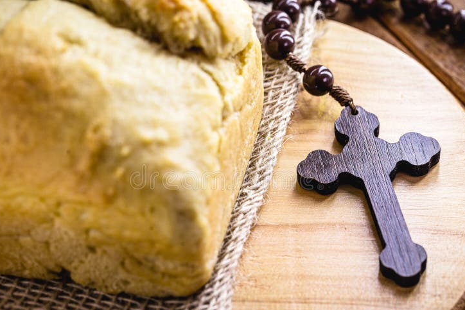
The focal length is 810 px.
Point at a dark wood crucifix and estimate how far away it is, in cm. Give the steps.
Location: (375, 183)
Endpoints: (343, 110), (419, 280)
Span in the image = sqrt((419 - 343)^2 + (280 - 110)^2) = 186 px
True span ≈ 4.8 cm
Depth = focal length * true span / span in the image = 810 * 4.8 / 186 = 20.9 cm
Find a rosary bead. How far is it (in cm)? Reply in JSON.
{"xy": [464, 25], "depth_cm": 26.2}
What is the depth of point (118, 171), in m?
0.177
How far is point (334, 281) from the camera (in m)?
0.193
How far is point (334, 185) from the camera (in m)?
0.210
